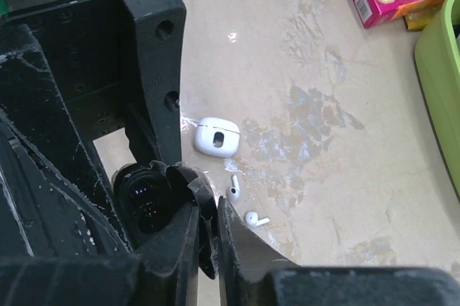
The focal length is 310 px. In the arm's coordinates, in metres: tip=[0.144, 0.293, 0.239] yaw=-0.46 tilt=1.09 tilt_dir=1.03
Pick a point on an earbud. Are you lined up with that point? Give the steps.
Earbud: pixel (233, 191)
Where the gripper would land if it went straight down: (208, 204)
Gap right in the image: about 0.064 m
Gap up in the image: about 0.035 m
Image right, in the arm's axes = (cos(yaw), sin(yaw)) = (cos(-0.46), sin(-0.46)) = (0.896, -0.444)
Image up, in the arm's axes = (-sin(yaw), cos(yaw)) = (0.444, 0.896)
Move = gap right * image right + gap up * image up = 0.064 * (0.896, -0.444) + 0.035 * (0.444, 0.896) = (0.073, 0.003) m
New position = tip + move = (0.144, 0.293) + (0.073, 0.003) = (0.217, 0.296) m
Distance to move = sqrt(0.073^2 + 0.003^2) = 0.073 m
Lined up (within 0.02 m)? 0.073 >= 0.02, so no
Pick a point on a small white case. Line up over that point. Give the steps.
Small white case: pixel (218, 135)
Where the gripper would land if it went straight down: (208, 204)
Gap right in the image: about 0.042 m
Gap up in the image: about 0.098 m
Image right, in the arm's axes = (cos(yaw), sin(yaw)) = (cos(-0.46), sin(-0.46)) = (0.896, -0.444)
Image up, in the arm's axes = (-sin(yaw), cos(yaw)) = (0.444, 0.896)
Move = gap right * image right + gap up * image up = 0.042 * (0.896, -0.444) + 0.098 * (0.444, 0.896) = (0.081, 0.069) m
New position = tip + move = (0.144, 0.293) + (0.081, 0.069) = (0.225, 0.362) m
Distance to move = sqrt(0.081^2 + 0.069^2) = 0.106 m
Lined up to begin with (within 0.02 m)? 0.106 >= 0.02, so no
